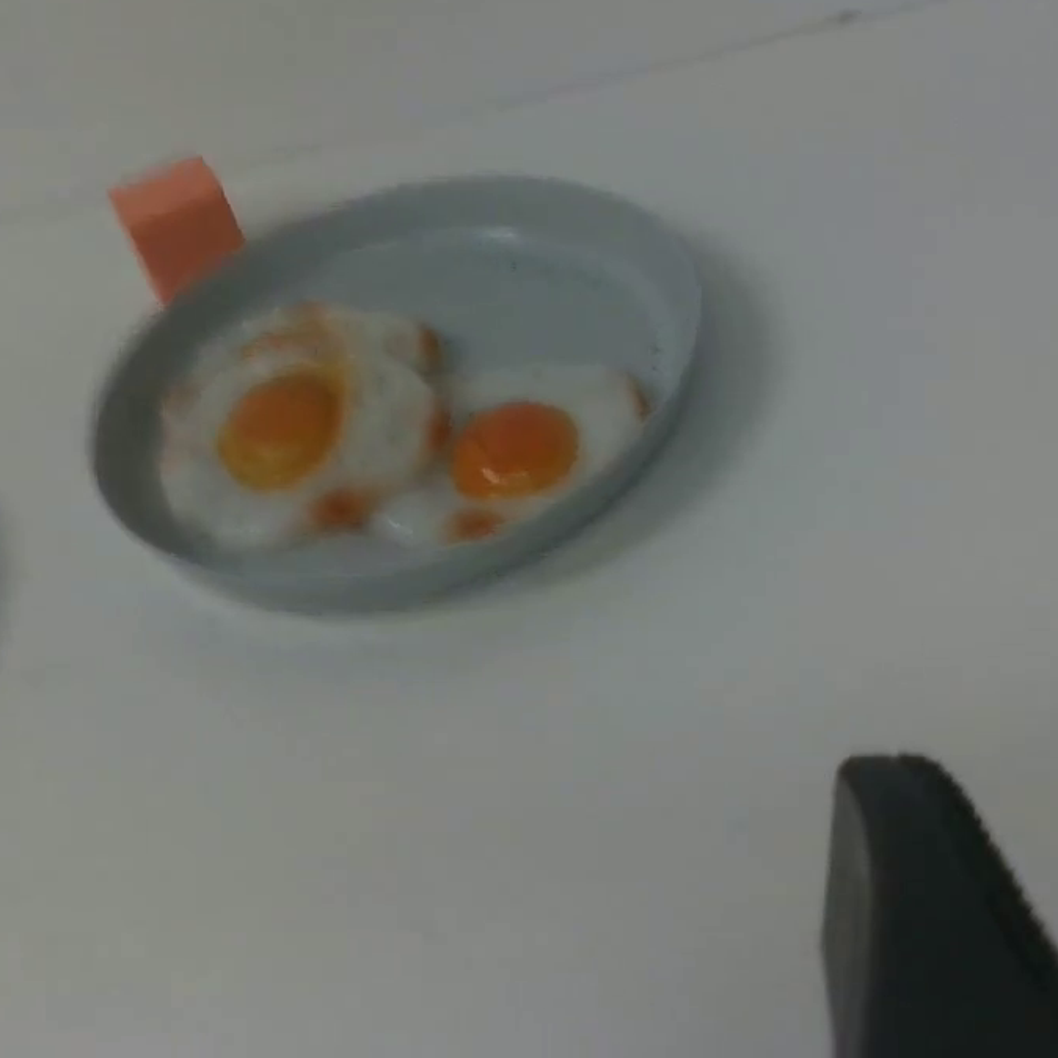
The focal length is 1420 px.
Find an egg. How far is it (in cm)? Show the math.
Location: (548, 419)
Edges: (378, 507), (629, 376)
Apparent size = √((629 − 378)² + (507 − 376)²) = 283 px
Real size ≈ 8.2 cm
Depth = focal length × real size ÷ apparent size = 1420 × 8.2 ÷ 283 = 41.1 cm
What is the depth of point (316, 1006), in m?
0.294
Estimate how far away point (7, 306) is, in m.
0.550
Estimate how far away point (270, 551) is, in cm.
40.0
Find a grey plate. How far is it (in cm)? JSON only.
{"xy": [548, 278], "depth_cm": 46.6}
